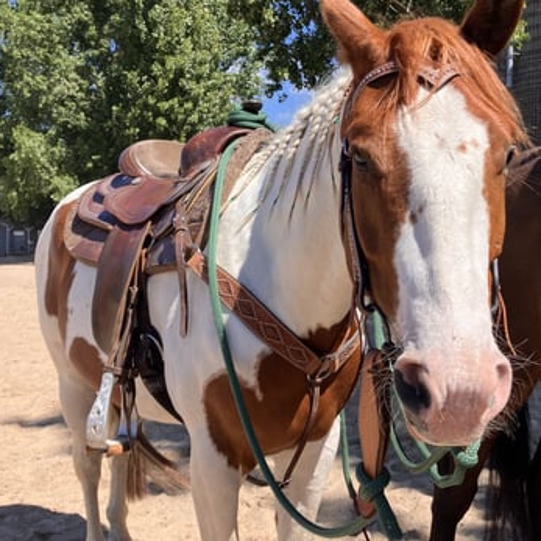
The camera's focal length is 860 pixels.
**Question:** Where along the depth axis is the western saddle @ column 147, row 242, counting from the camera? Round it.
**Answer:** Roughly 2.1 m from the viewpoint.

